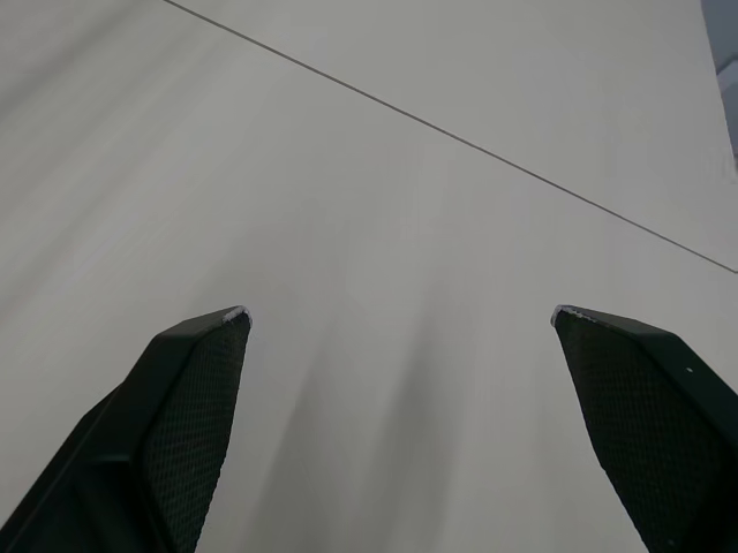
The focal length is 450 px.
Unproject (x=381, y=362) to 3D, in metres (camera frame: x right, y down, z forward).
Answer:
(0.004, 0.030, 0.164)

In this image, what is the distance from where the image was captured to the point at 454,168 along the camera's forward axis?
0.220 metres

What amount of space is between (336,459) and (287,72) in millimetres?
173

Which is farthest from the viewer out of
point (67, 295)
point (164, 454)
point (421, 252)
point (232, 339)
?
point (421, 252)

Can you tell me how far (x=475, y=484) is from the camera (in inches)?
5.86

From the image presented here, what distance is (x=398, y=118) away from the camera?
221 millimetres

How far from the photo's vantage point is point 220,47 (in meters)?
0.208

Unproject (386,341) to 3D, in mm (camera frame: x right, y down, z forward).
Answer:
(6, 23, 168)

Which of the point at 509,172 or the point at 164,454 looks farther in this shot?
the point at 509,172

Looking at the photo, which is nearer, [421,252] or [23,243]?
[23,243]

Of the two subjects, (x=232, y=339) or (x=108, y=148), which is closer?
(x=232, y=339)

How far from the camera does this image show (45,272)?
14.1cm

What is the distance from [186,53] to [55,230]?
4.01 inches

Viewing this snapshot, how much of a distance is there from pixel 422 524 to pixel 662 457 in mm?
93

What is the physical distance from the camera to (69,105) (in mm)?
170

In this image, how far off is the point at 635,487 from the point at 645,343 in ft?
0.077

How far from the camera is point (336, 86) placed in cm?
21.9

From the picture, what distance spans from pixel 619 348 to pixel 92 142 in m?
0.182

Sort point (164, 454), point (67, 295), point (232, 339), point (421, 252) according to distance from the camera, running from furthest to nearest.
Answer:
1. point (421, 252)
2. point (67, 295)
3. point (232, 339)
4. point (164, 454)

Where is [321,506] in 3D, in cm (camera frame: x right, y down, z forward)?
(-1.5, 6.9, 13.6)

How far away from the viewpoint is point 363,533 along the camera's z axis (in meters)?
0.134

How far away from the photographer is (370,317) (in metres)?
0.170

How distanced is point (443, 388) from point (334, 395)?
3.9 cm
